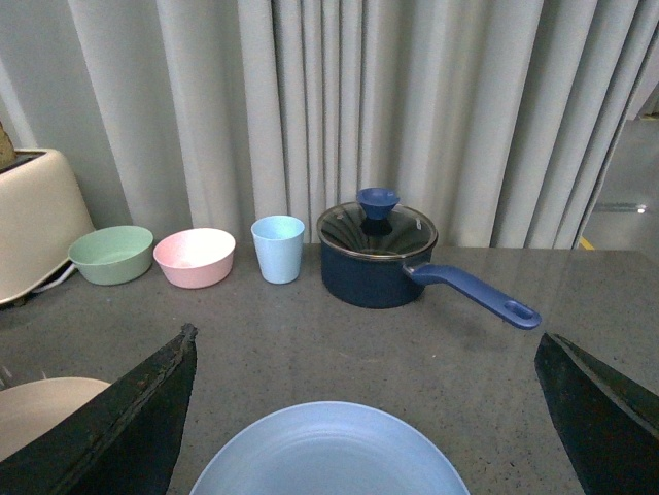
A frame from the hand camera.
how far do my fingers have to go to hit the blue plate near [330, 449], each way Left: 0.3 inches, down: 10.6 inches and forward: 6.1 inches
